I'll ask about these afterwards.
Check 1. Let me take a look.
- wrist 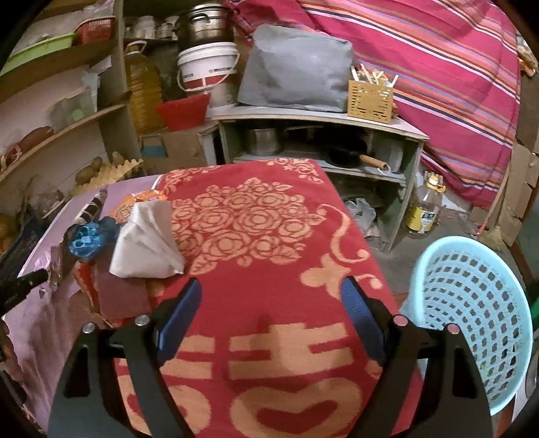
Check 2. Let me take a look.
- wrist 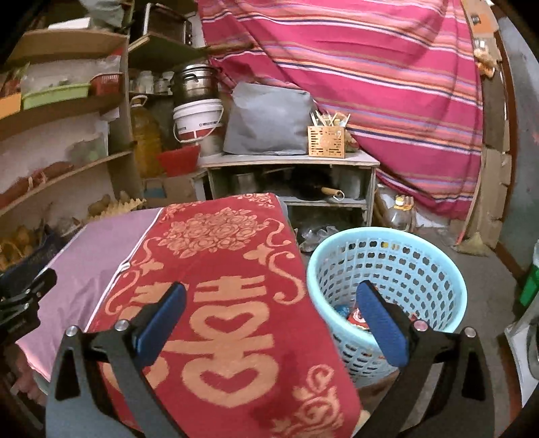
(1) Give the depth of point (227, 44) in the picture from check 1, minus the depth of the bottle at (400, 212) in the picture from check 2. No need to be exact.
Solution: -0.28 m
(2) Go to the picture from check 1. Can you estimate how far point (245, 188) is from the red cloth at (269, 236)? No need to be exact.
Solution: approximately 0.13 m
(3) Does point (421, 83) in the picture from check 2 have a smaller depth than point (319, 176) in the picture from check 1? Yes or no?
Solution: no
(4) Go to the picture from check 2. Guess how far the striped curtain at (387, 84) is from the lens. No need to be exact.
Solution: approximately 0.83 m
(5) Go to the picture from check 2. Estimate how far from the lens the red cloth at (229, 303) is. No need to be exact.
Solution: approximately 0.25 m
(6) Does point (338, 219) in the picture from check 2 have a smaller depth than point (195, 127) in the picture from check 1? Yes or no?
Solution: no
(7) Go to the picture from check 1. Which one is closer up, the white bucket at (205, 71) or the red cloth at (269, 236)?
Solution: the red cloth
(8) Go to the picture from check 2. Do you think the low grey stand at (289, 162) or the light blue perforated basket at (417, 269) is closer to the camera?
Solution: the light blue perforated basket
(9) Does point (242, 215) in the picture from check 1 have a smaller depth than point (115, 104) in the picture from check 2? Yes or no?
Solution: yes
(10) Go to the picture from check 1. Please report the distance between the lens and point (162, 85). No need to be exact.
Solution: approximately 0.77 m
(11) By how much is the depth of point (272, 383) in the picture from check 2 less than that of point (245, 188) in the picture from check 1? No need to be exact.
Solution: 0.20 m
